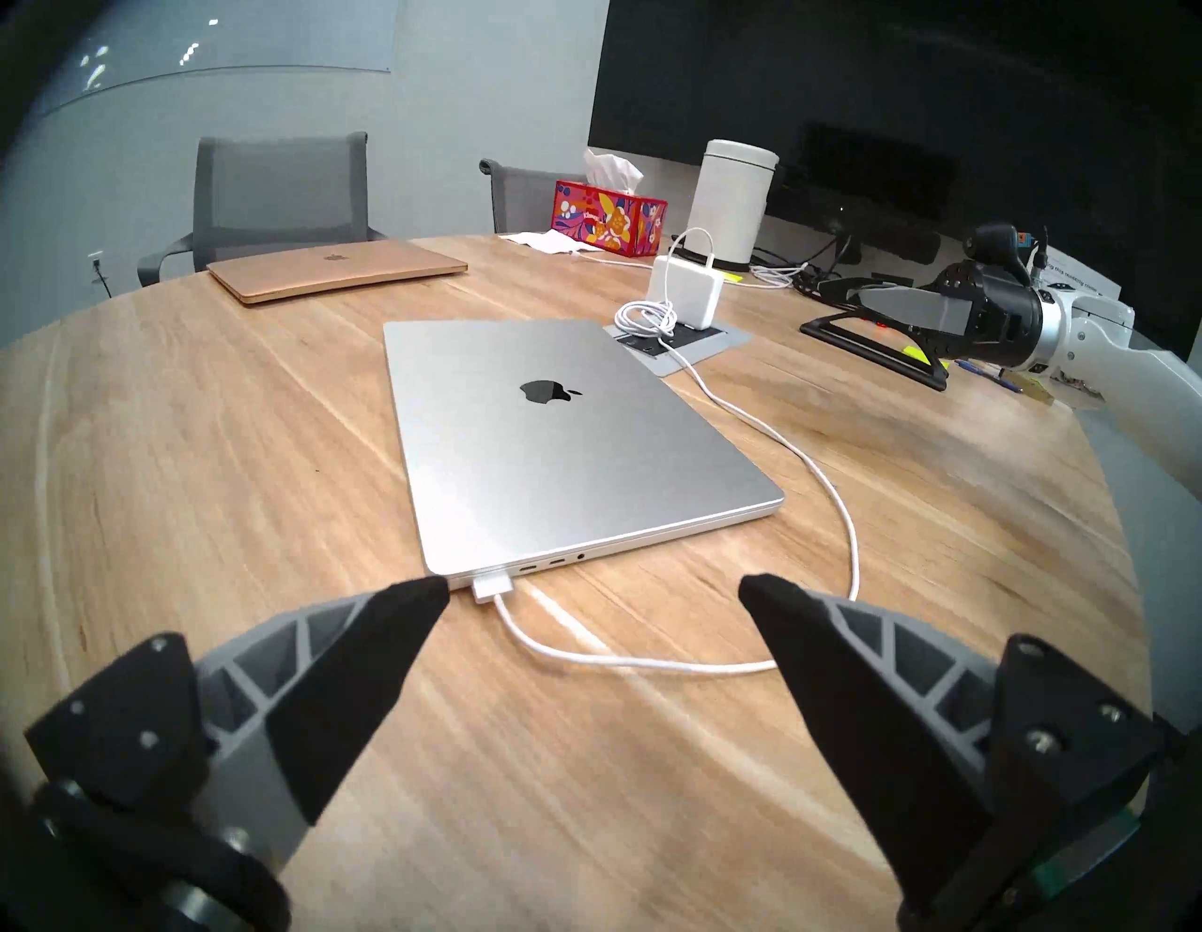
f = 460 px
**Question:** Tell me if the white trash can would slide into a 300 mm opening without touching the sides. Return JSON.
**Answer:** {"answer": true}

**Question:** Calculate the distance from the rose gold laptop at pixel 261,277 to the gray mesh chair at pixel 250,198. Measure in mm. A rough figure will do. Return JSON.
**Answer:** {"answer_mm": 831}

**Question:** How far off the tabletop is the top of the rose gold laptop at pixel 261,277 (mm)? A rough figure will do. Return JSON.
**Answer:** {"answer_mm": 16}

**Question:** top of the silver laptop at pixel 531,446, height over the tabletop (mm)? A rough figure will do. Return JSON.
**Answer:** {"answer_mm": 19}

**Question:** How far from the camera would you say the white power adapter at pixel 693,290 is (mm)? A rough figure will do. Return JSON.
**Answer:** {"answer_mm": 565}

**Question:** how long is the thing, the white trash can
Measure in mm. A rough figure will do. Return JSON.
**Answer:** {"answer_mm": 232}

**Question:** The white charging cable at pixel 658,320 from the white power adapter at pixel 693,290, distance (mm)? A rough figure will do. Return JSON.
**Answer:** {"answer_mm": 60}

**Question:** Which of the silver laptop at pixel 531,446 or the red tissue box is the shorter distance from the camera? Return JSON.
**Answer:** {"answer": "silver laptop"}

